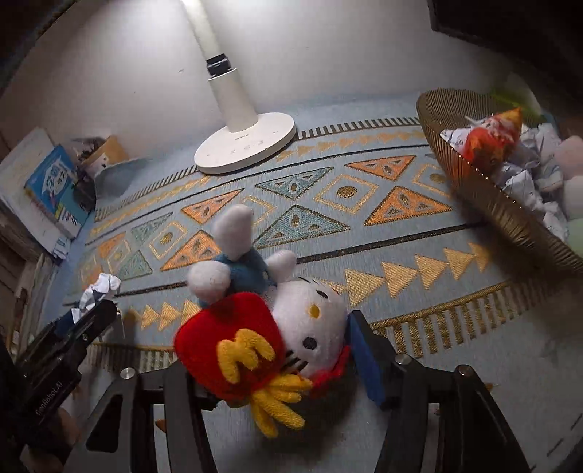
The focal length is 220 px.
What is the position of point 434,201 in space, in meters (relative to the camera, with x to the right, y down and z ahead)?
(0.126, -0.051, 0.168)

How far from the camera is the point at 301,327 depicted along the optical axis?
0.273 feet

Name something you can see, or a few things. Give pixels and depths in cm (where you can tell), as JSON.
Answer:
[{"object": "plush toy", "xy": [288, 320], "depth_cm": 8.3}, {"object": "basket", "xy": [488, 189]}]

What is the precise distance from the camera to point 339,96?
31.6 cm

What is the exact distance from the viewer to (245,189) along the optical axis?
9.19 inches

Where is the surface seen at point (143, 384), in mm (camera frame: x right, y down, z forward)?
(-58, 49, 62)

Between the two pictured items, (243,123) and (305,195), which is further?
(243,123)

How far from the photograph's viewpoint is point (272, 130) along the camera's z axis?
270 mm

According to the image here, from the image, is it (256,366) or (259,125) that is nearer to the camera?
(256,366)

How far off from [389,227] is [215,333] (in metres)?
0.150

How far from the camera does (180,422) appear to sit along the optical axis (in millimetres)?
45

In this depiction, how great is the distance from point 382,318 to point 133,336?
21.3 centimetres

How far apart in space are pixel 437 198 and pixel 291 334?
7.07 inches

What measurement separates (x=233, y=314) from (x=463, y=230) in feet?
0.599

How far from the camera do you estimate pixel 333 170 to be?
21.7 cm

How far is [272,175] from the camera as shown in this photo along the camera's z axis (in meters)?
0.235

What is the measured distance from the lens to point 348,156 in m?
0.226

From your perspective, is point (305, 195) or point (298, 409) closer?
point (298, 409)
